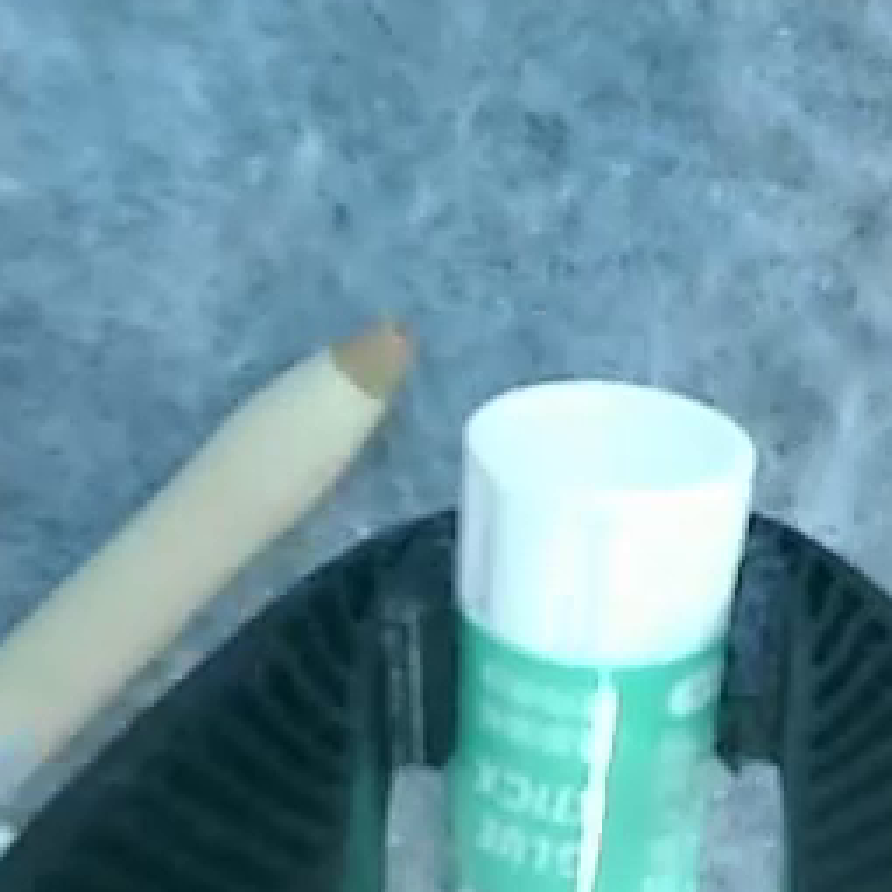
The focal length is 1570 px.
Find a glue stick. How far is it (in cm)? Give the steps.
Pixel: (603, 512)
Opposite edges: (459, 735), (710, 752)
Size in pixels = √((710 − 459)² + (752 − 735)²) = 252 px
True size ≈ 1.8 cm
Depth = focal length × true size / size in pixels = 1570 × 1.8 / 252 = 11.2 cm
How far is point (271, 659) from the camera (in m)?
0.107
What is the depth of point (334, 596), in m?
0.115
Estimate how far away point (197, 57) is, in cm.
13.9
